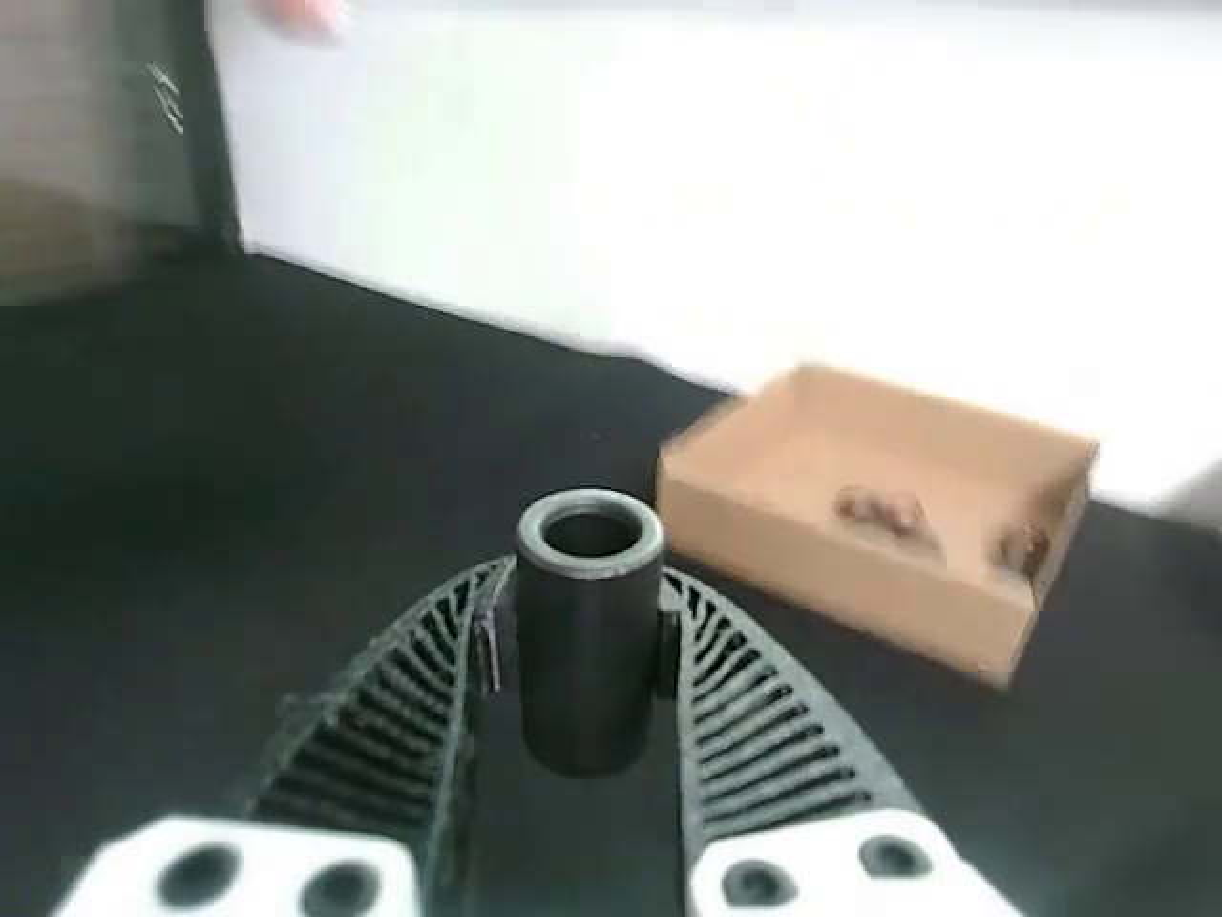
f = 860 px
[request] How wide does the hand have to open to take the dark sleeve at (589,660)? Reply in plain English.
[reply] Just about 1.9 centimeters.
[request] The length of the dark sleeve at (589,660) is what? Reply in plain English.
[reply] About 4.1 centimeters.
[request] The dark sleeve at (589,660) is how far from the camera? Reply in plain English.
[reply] It's about 11.3 centimeters away.
